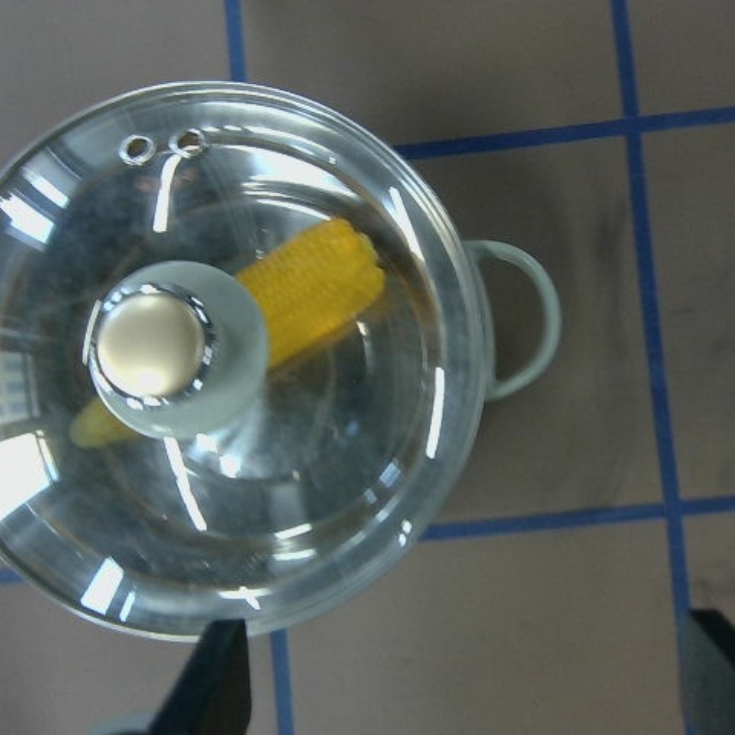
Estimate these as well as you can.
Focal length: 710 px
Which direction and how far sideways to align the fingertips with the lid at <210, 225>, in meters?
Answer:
It's 0.11 meters to the left.
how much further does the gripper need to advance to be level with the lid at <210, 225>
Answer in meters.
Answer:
Something like 0.20 meters.
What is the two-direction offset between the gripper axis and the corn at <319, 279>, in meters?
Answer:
You'd move 0.05 meters to the left and 0.08 meters up.
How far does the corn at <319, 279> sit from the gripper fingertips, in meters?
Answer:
Around 0.19 meters, I'd say.
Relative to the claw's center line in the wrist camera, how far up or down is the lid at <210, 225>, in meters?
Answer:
Estimate: 0.11 meters up.
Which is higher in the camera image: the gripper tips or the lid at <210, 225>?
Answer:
The lid at <210, 225> is higher in the camera image.
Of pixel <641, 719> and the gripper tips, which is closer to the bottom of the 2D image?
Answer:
Pixel <641, 719> is nearer the bottom of the 2D image than the gripper tips.
